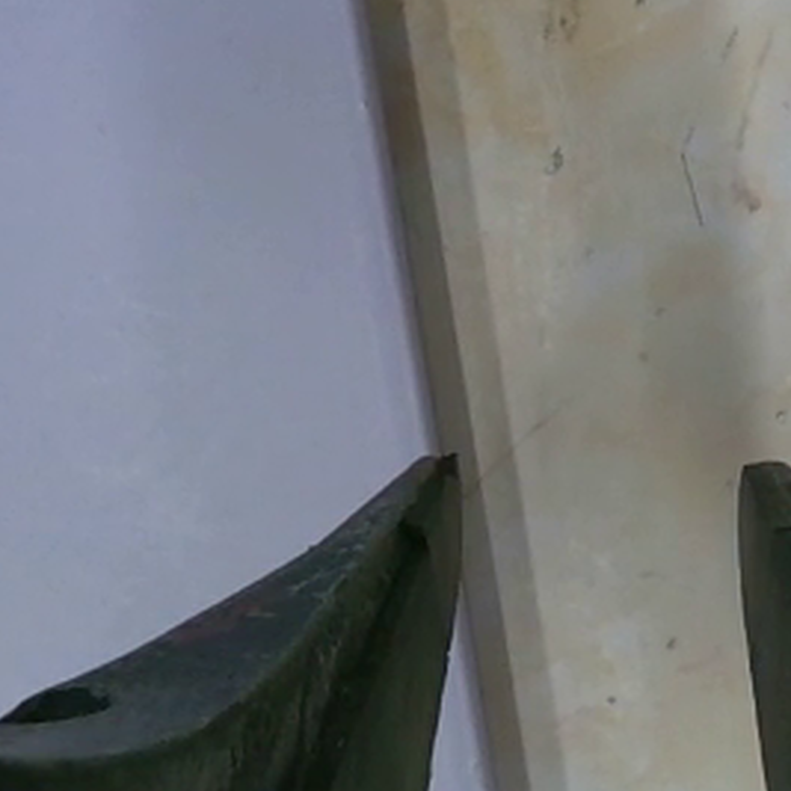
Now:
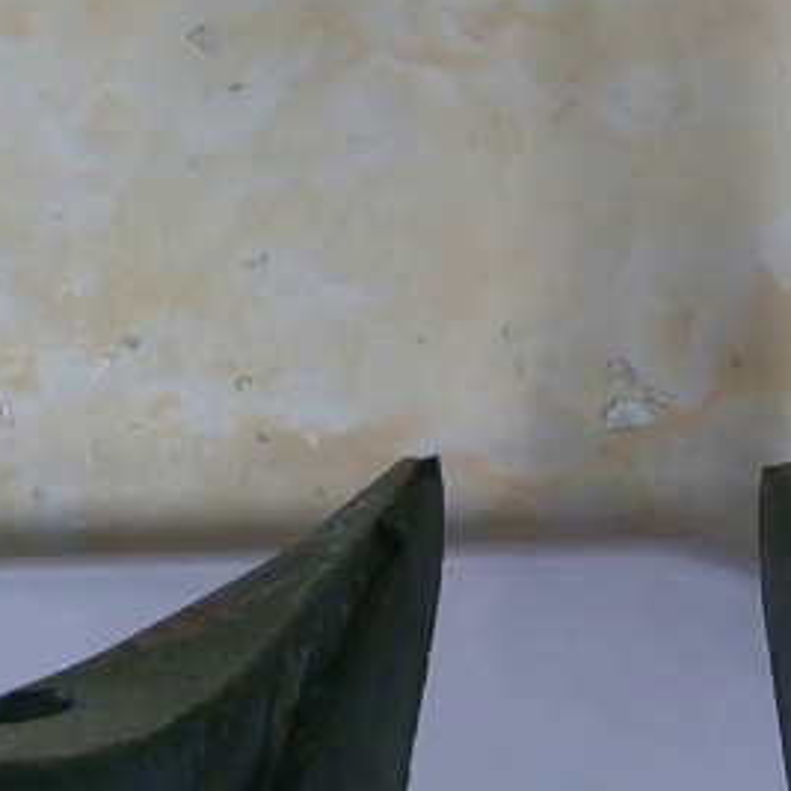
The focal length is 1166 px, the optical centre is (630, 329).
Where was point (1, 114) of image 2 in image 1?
out of view
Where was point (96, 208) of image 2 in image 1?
out of view
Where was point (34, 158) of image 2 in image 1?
out of view
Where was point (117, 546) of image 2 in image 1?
out of view
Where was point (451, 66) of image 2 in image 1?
out of view
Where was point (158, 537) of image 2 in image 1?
out of view
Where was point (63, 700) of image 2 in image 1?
on the gripper
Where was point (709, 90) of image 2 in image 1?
out of view
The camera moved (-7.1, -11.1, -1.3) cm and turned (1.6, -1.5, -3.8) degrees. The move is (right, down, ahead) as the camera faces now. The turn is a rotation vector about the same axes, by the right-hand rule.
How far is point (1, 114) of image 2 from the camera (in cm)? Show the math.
In image 1: out of view, so can't triangulate
Estimated depth ≈ 20.3 cm
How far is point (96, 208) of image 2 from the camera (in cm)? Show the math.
In image 1: out of view, so can't triangulate
Estimated depth ≈ 20.2 cm
